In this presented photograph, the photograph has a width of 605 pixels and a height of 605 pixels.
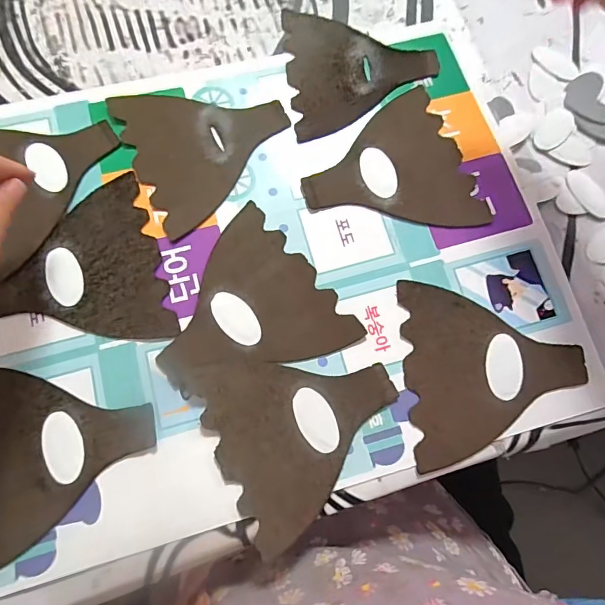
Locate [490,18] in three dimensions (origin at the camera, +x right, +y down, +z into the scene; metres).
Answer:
(0.192, -0.291, 0.440)

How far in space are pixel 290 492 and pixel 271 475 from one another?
0.02 meters

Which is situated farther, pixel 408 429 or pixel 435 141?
pixel 435 141

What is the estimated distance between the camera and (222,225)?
365mm

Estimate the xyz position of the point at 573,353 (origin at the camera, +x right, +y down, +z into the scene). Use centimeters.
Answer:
(21.8, 4.1, 34.5)

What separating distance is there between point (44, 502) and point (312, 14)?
1.625ft

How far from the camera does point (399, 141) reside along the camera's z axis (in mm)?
387

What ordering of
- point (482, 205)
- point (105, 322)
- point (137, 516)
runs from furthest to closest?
1. point (482, 205)
2. point (105, 322)
3. point (137, 516)

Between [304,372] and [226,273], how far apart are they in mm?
104

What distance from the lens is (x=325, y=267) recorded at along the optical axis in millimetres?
357

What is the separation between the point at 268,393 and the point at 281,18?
37.3cm

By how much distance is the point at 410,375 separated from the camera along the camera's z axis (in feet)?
1.11

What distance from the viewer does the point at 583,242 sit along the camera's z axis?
375 mm

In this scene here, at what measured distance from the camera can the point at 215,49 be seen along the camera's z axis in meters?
0.42

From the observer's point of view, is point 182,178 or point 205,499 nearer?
point 205,499

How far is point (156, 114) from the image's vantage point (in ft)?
1.28

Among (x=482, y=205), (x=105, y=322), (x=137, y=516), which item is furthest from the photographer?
(x=482, y=205)

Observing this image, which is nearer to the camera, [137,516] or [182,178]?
[137,516]

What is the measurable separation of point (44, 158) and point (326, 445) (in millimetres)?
342

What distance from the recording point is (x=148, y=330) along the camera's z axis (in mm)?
338

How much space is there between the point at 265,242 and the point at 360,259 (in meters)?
0.08

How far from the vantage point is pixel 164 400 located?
0.32m

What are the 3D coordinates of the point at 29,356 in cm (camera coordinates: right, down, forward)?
(-21.3, 4.2, 32.9)
